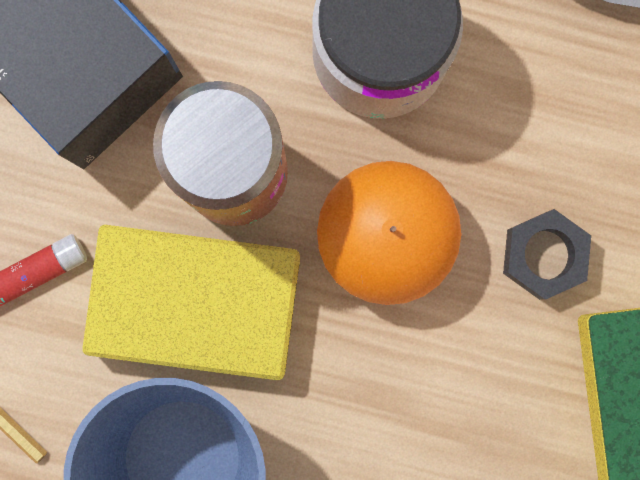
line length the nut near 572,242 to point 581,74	8.8 cm
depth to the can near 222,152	58.9 cm
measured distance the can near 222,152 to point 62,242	15.1 cm
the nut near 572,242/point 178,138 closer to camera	Point 178,138
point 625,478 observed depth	68.2 cm
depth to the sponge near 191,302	68.9 cm
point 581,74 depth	72.6 cm
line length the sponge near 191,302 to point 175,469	8.7 cm
